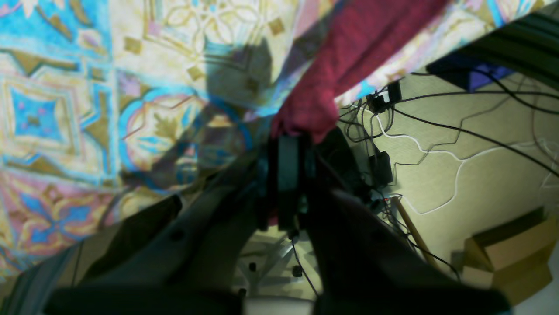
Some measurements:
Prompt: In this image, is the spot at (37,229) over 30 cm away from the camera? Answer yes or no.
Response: No.

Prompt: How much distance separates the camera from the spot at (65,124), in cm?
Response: 14.8 cm.

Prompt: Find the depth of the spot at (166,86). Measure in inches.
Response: 5.5 in.

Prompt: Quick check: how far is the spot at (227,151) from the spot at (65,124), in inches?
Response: 4.0 in.

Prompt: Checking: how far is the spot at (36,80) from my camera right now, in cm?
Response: 13.3 cm.

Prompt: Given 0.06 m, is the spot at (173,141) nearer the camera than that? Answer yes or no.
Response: No.

